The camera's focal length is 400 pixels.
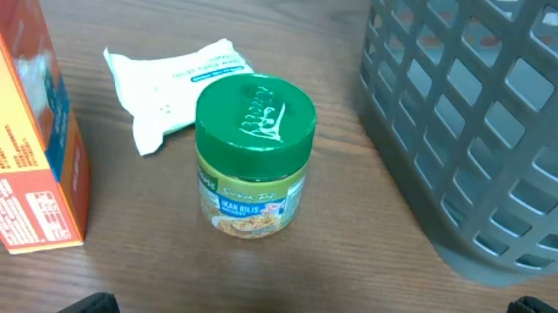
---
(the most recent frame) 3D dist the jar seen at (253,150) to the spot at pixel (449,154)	11.5 centimetres
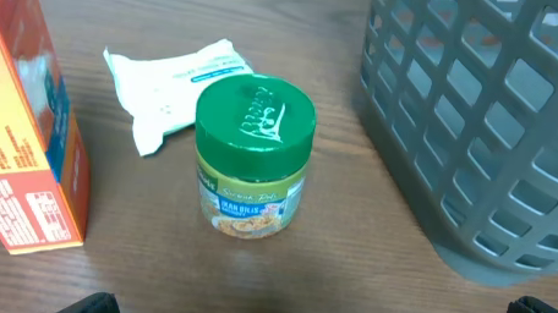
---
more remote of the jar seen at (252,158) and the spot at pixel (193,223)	the spot at pixel (193,223)
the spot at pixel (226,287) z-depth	23.1 centimetres
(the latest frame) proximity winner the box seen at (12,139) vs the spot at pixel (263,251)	the box seen at (12,139)
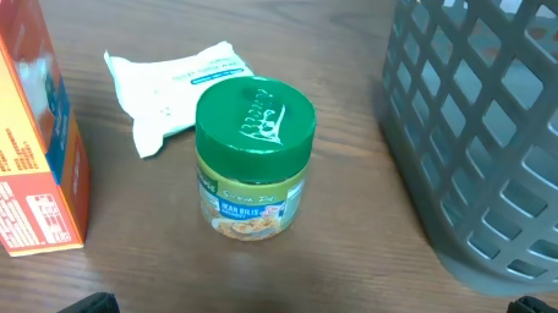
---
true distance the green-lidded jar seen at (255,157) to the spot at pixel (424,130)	12.4 centimetres
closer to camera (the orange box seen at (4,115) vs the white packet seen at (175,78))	the orange box
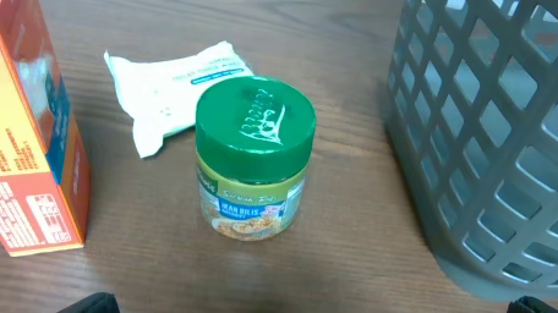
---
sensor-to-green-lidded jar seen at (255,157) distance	20.0 centimetres
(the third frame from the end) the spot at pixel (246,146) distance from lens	19.8 centimetres
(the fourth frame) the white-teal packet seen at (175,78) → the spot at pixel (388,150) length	18.0 centimetres
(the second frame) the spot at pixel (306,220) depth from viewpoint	27.2 centimetres
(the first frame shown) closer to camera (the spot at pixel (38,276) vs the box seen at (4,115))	the box seen at (4,115)
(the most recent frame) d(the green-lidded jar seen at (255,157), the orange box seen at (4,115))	10.5 centimetres
